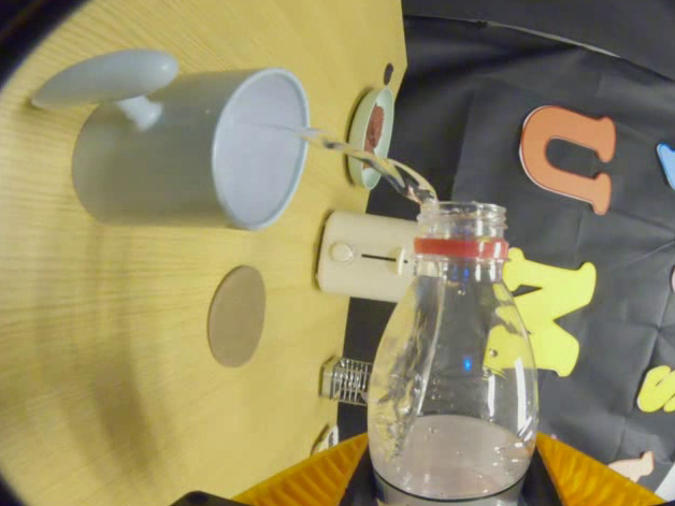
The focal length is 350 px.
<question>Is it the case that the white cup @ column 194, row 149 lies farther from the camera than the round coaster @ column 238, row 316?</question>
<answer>no</answer>
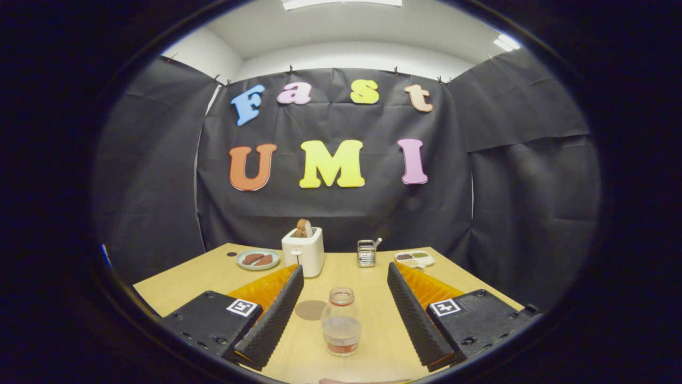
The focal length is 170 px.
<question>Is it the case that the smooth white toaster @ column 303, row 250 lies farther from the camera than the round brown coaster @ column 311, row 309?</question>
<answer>yes</answer>
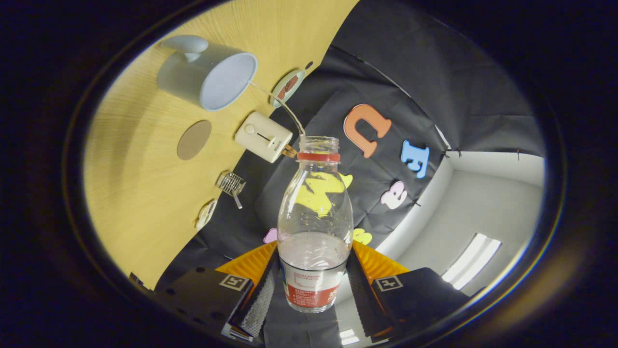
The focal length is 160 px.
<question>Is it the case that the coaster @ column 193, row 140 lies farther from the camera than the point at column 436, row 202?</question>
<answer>no</answer>
